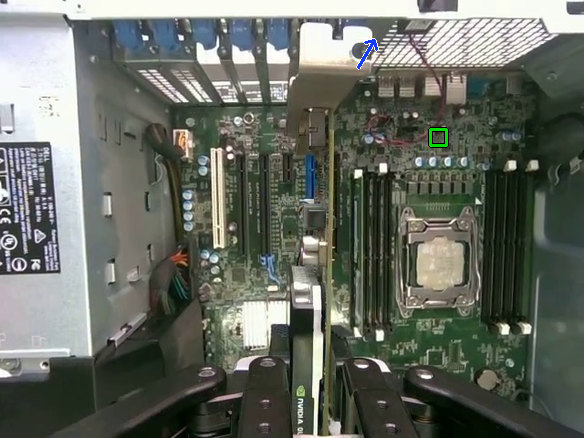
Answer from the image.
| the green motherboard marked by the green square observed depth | 32.2 centimeters |
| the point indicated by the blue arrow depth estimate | 22.1 centimeters |
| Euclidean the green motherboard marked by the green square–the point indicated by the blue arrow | 13.4 centimeters |
